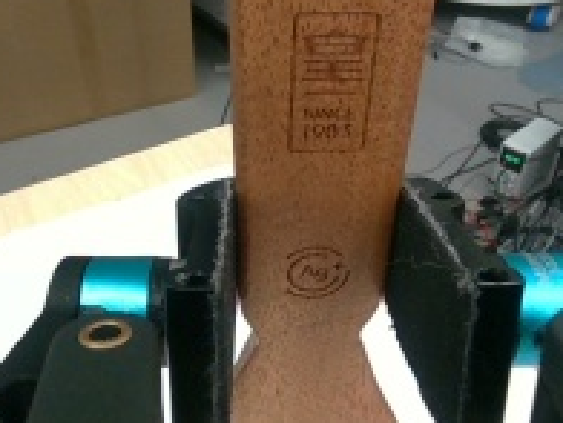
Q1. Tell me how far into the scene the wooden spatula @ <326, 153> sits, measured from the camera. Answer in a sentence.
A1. From the lens, the wooden spatula @ <326, 153> is about 8.6 cm away.

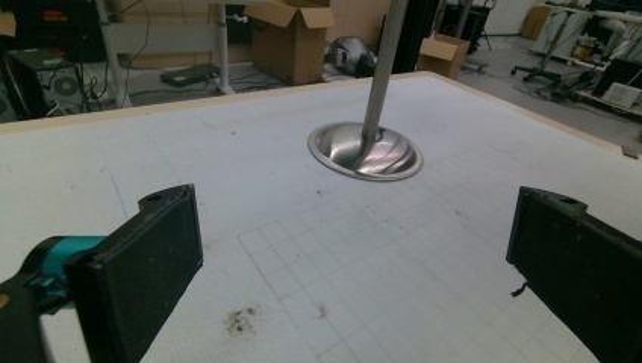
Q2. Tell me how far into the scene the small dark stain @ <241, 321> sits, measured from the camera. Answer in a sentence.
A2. From the lens, the small dark stain @ <241, 321> is about 21.7 cm away.

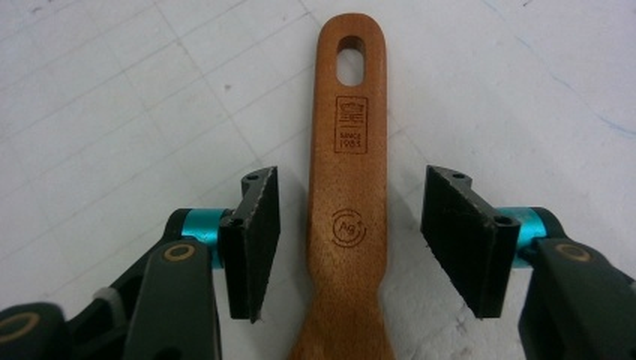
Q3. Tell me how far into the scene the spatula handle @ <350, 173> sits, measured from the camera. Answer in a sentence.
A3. From the lens, the spatula handle @ <350, 173> is about 10.4 cm away.

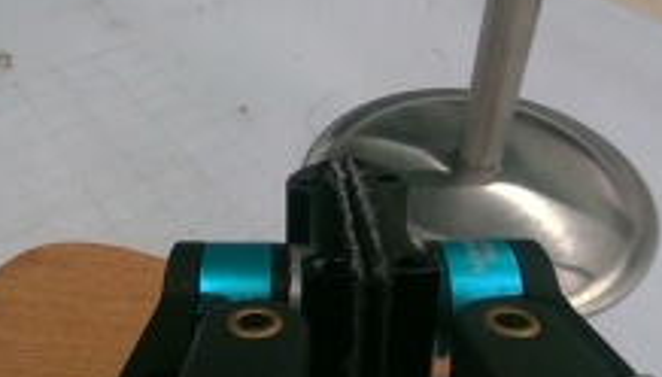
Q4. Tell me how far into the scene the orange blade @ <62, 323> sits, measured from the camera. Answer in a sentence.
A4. From the lens, the orange blade @ <62, 323> is about 22.5 cm away.

